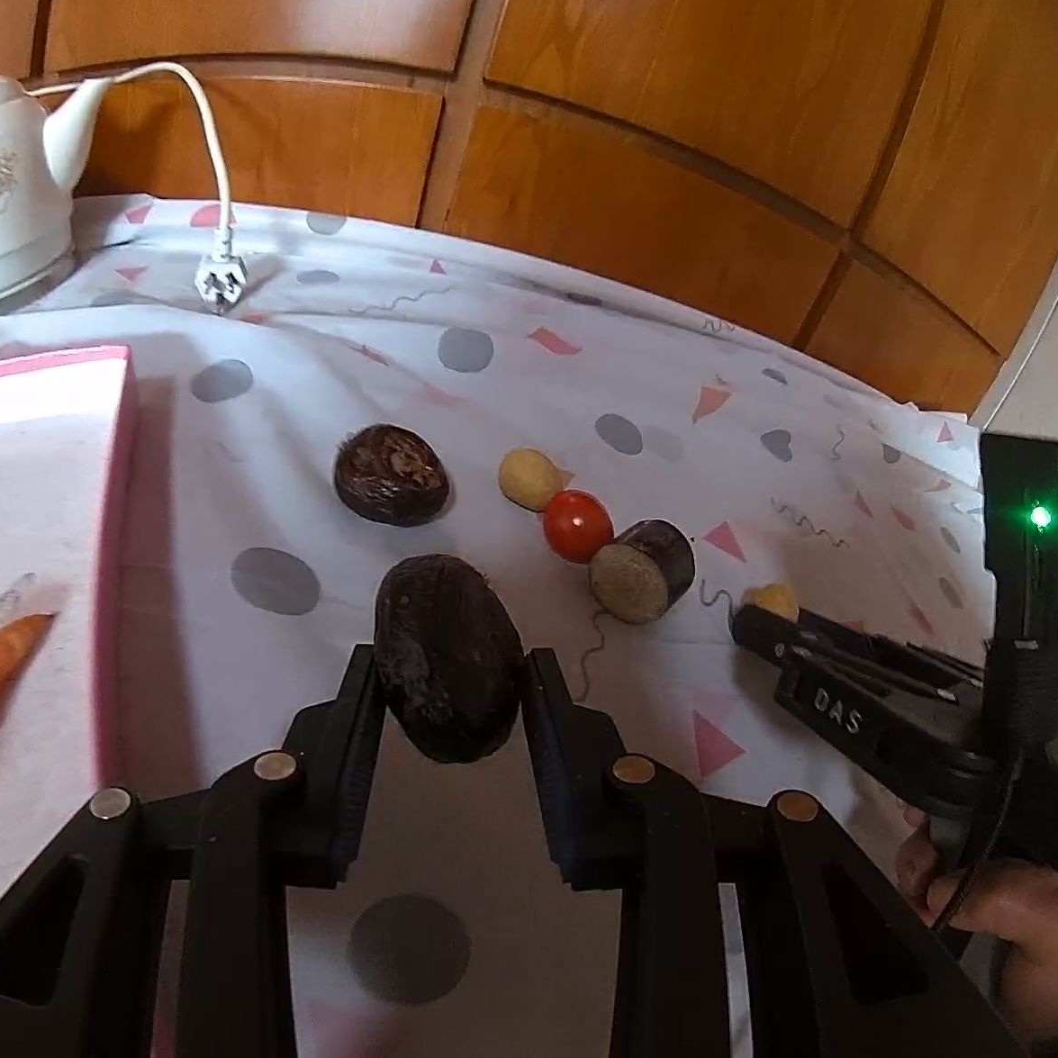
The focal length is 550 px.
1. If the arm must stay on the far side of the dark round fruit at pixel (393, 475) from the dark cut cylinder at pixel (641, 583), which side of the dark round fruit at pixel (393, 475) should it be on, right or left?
left
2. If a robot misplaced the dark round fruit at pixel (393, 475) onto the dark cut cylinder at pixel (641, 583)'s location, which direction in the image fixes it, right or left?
left
